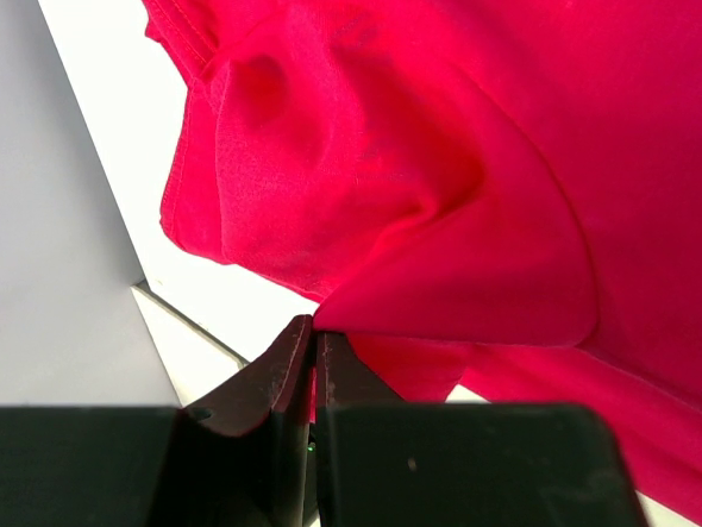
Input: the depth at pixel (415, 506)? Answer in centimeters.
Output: about 2.9 cm
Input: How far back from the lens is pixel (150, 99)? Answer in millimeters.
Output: about 300 mm
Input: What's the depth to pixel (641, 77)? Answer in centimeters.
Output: about 12.1 cm
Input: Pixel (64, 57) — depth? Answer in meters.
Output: about 0.351 m
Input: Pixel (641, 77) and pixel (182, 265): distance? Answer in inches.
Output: about 14.5 in
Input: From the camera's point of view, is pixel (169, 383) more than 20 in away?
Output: yes
